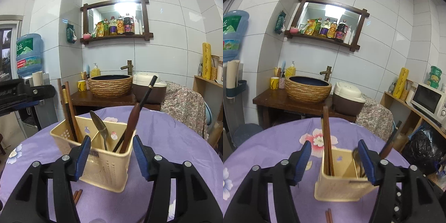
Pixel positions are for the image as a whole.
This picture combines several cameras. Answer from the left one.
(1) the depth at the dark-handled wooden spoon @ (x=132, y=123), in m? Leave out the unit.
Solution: 0.158
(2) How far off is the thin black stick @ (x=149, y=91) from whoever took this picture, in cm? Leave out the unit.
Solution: 16.3
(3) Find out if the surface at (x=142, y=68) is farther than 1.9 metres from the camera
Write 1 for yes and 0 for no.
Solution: 0
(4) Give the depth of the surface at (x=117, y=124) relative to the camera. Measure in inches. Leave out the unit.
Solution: 7.4
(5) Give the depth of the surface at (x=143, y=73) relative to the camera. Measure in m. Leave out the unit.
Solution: 0.675
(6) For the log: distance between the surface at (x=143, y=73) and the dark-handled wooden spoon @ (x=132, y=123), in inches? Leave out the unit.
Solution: 24.3
